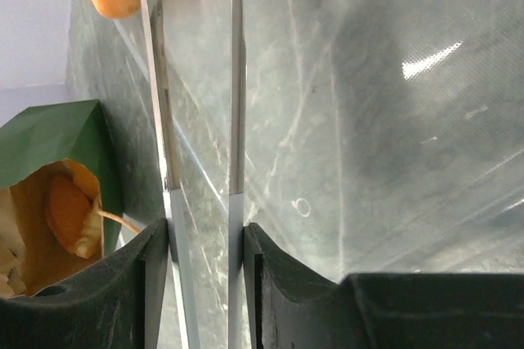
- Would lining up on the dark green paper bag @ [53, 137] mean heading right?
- No.
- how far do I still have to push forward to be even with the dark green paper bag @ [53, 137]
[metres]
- ~0.201 m.
